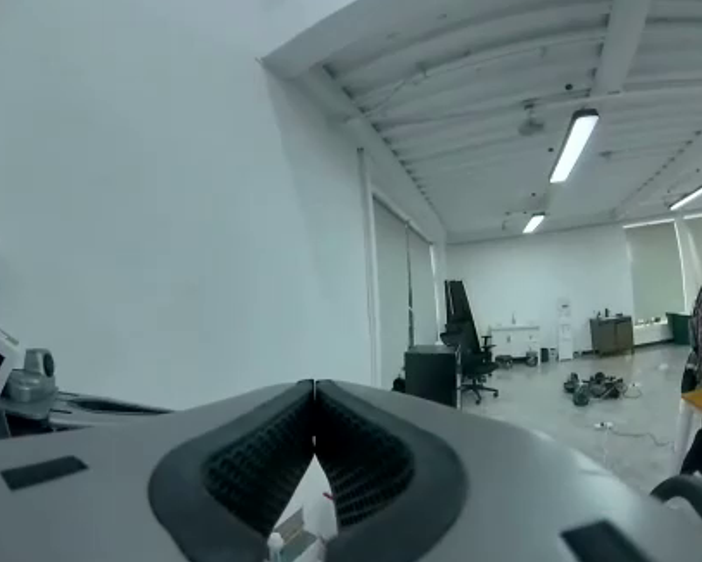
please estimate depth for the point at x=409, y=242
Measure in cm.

379.8 cm

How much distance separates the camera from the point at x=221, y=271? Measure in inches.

31.9 in

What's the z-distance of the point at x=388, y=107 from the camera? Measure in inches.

67.8 in

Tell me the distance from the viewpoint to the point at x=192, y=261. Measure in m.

0.712 m

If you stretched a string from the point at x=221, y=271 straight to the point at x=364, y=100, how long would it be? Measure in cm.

161.8 cm

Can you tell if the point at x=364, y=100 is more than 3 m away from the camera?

No

